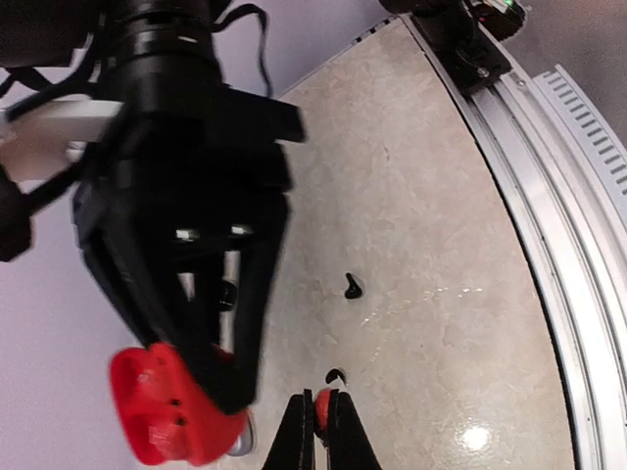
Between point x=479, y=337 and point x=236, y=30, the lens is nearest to point x=479, y=337.
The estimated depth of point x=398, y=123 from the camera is 394 mm.
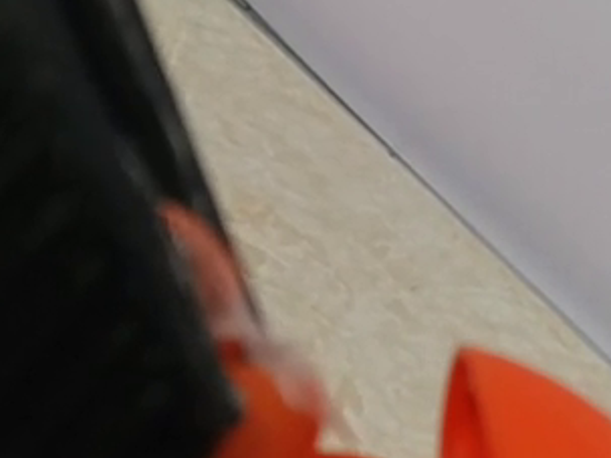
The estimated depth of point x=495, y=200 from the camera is 744 mm.
